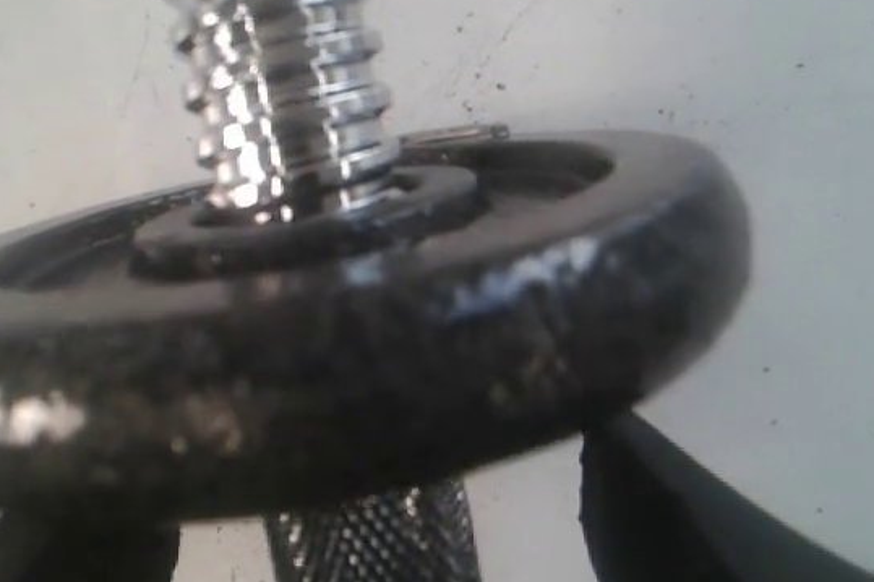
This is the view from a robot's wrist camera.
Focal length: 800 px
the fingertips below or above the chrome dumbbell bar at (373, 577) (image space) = above
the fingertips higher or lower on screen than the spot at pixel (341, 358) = lower
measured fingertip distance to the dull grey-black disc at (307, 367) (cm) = 7.6
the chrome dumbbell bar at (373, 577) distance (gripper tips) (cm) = 3.1
